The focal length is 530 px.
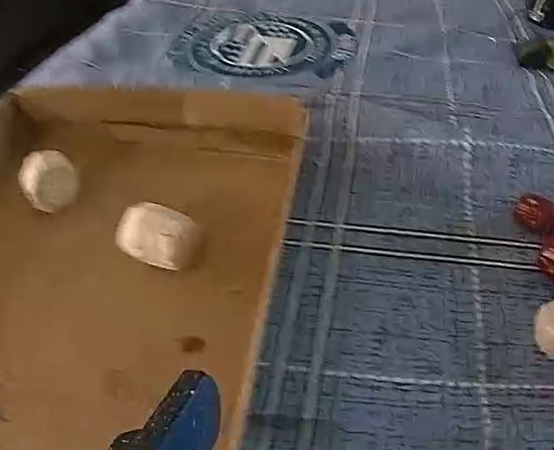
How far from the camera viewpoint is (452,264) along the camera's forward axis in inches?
9.85

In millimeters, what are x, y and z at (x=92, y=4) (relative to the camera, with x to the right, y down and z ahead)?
(-586, -647, 1444)

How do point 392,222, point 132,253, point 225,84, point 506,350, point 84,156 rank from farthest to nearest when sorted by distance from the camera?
point 225,84
point 84,156
point 392,222
point 132,253
point 506,350

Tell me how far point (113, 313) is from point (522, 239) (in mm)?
209

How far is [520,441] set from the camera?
17.9cm

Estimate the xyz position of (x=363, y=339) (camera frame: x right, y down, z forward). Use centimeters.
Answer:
(3.6, 4.9, 22.1)

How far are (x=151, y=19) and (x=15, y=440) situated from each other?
1.284 feet

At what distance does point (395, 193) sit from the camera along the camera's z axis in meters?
0.29

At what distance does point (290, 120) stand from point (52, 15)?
1339mm

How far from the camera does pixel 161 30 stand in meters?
0.45

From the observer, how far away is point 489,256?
0.826ft

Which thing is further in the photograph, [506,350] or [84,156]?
[84,156]

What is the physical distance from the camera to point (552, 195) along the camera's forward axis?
0.28 meters

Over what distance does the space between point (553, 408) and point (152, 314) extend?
0.580 feet

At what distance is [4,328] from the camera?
0.734 ft

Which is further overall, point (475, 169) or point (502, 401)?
point (475, 169)

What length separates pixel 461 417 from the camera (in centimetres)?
19.0

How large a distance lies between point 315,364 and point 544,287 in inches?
4.74

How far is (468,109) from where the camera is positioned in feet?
1.16

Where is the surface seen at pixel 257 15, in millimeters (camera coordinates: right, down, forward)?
(-25, -196, 475)

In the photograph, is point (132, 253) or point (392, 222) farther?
point (392, 222)

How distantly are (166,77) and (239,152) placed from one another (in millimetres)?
126

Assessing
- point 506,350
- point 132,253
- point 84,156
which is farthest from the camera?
point 84,156
